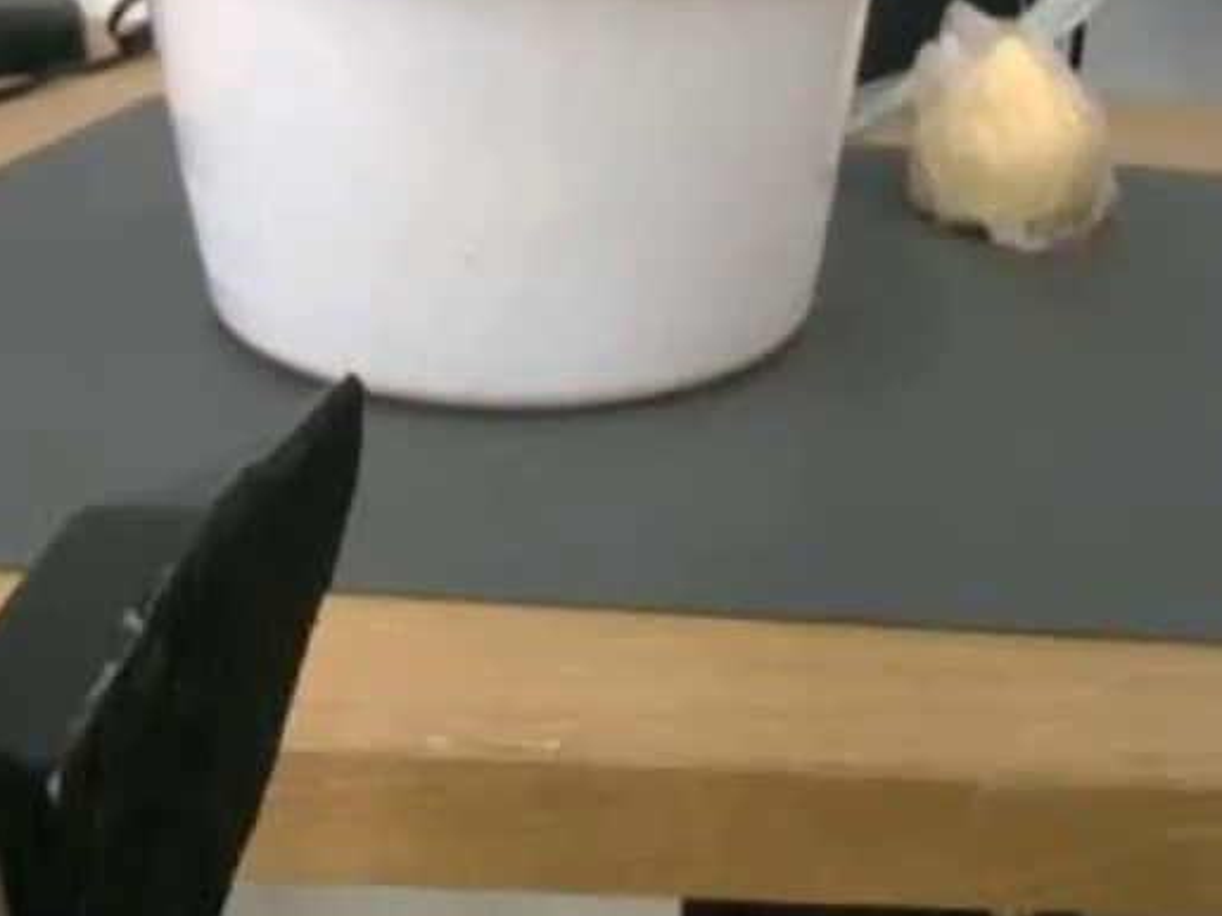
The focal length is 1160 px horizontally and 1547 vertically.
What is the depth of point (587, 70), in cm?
27.4
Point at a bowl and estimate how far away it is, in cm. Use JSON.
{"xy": [508, 153], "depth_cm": 27.8}
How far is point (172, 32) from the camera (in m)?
0.29
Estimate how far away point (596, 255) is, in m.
0.30
